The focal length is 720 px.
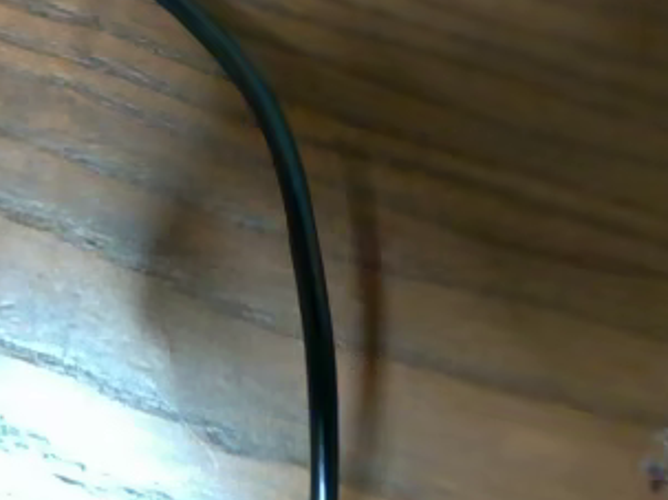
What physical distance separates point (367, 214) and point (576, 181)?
0.04m

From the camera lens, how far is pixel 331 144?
0.440ft

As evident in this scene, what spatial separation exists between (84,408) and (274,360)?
39mm

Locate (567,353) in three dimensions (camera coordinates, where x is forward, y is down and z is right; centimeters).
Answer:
(14.3, 2.0, 4.6)

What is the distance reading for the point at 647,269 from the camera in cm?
14.1

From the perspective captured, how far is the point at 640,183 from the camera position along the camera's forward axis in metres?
0.14

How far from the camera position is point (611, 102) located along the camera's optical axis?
0.14 metres

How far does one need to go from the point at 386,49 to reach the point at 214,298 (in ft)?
0.19

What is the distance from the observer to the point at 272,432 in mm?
142

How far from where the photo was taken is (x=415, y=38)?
132 mm

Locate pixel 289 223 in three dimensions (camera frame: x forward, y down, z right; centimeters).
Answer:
(13.4, -0.5, -0.8)

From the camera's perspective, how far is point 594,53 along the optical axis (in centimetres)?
13.5

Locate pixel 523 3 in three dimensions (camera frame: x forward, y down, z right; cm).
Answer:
(13.2, -4.6, 3.5)

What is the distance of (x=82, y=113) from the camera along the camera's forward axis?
0.429ft

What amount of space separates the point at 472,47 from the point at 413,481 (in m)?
0.09

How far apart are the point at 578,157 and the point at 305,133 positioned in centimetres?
5.2

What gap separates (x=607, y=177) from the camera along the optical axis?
0.14m
